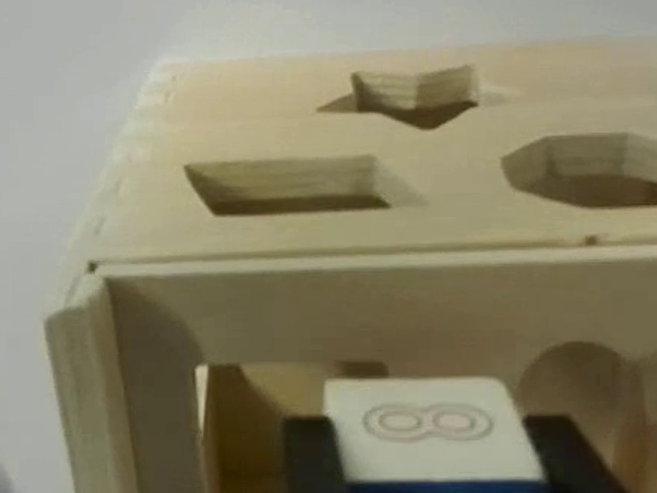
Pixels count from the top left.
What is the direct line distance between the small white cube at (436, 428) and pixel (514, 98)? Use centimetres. 12.3
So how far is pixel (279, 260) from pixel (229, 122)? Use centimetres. 7.4
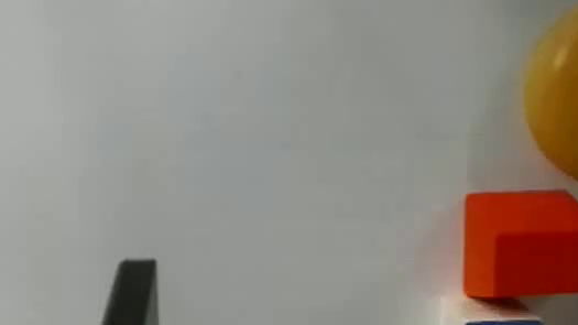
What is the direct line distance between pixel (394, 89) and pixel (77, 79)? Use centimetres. 11.7
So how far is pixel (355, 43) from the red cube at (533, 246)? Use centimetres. 9.5
